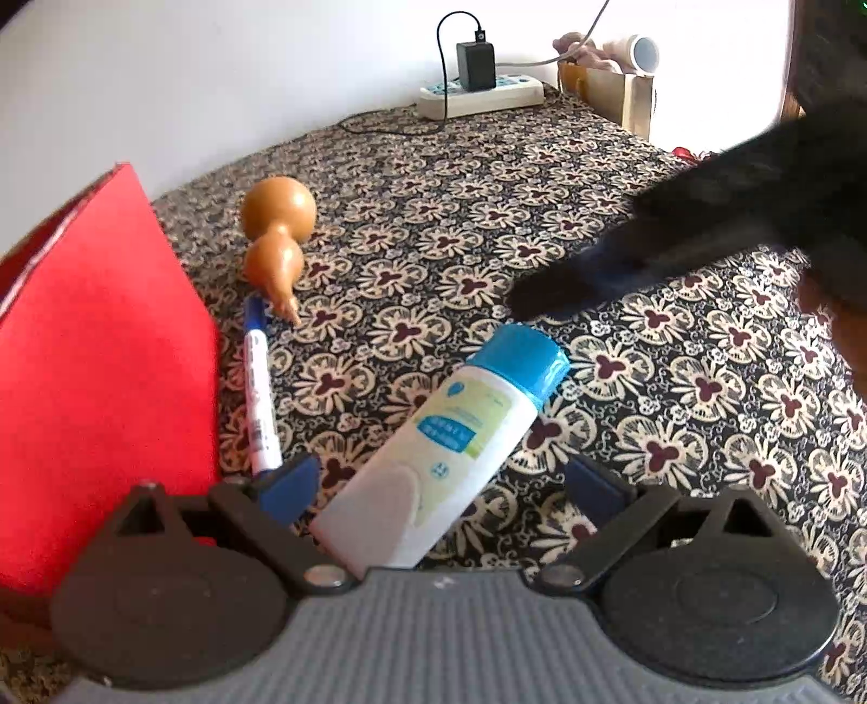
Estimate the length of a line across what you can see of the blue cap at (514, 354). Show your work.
Actual size ≈ 3.2 cm
Edge pixels: (490, 339), (560, 383)
Apparent size = √((560 − 490)² + (383 − 339)²) = 83 px
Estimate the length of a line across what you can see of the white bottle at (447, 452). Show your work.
Actual size ≈ 3.4 cm
Edge pixels: (410, 418), (485, 487)
Apparent size = √((485 − 410)² + (487 − 418)²) = 102 px
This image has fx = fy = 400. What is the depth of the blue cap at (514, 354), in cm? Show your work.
Distance = focal length × actual size / apparent size = 400 × 3.2 / 83 = 15.4 cm
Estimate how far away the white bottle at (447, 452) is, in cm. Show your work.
Distance = focal length × actual size / apparent size = 400 × 3.4 / 102 = 13.3 cm
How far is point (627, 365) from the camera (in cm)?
17.9
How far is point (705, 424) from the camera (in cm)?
15.2
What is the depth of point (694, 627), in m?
0.040
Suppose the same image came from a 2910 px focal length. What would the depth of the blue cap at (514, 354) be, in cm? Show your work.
Distance = focal length × actual size / apparent size = 2910 × 3.2 / 83 = 112.2 cm
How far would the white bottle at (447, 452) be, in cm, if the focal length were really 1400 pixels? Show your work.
Distance = focal length × actual size / apparent size = 1400 × 3.4 / 102 = 46.7 cm
